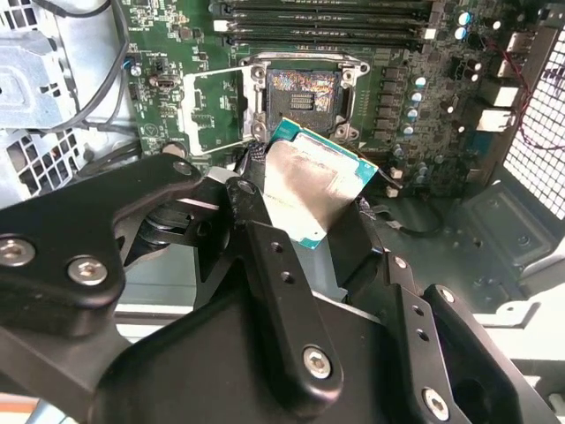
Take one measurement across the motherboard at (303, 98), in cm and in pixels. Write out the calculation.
Physical size ≈ 29.9 cm
Opposite edges: (131, 98), (515, 98)
Size in pixels = 515 - 131 = 384 px
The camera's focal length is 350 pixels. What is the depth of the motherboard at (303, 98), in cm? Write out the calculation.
Depth = focal length * physical size / size in pixels = 350 * 29.9 / 384 = 27.3 cm
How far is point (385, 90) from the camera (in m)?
0.282
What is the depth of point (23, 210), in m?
0.065
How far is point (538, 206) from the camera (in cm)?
24.0
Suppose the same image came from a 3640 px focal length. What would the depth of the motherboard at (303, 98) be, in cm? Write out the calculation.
Depth = focal length * physical size / size in pixels = 3640 * 29.9 / 384 = 283.4 cm
